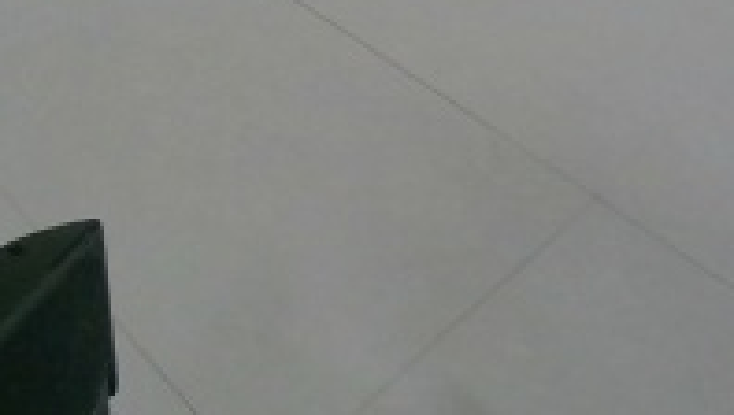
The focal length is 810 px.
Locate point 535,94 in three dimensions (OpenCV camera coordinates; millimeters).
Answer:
(41, -28, 198)

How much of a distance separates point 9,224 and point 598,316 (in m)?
0.129

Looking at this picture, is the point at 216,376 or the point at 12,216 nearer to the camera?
the point at 216,376

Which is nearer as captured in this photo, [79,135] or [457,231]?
[457,231]

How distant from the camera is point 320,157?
189mm

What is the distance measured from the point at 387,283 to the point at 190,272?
0.042m

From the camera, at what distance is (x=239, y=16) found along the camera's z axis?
0.728ft

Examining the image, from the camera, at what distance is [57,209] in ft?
0.598

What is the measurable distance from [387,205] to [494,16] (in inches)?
2.77

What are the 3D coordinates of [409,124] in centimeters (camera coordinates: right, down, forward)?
(1.0, -2.0, 19.4)

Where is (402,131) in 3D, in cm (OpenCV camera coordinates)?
(0.8, -1.8, 19.2)

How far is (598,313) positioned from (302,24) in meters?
0.112

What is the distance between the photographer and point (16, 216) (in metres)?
0.181

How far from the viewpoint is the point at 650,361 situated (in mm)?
152

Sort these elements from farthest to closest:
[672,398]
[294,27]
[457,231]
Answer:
[294,27]
[457,231]
[672,398]

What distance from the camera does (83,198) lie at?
0.184 meters

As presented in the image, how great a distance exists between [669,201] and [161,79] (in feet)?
0.418

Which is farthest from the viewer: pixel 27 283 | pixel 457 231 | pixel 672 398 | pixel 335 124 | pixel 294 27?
pixel 294 27

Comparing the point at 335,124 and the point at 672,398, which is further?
the point at 335,124

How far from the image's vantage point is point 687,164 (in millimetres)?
182

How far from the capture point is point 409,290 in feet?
0.541

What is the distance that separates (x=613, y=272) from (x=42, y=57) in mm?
156

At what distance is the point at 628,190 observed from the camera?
7.03 inches
